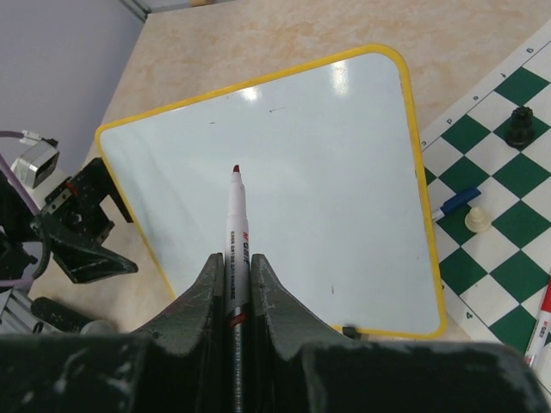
What distance separates pixel (257, 89) from the camera in cm? A rough figure will do. Return JSON. -> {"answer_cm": 31}
What distance separates pixel (386, 332) from the camera in cm? A rough figure will do. Return JSON. -> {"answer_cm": 39}
What distance separates pixel (238, 291) from the camera in cm? A rough figure will do. Return JSON. -> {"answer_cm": 10}
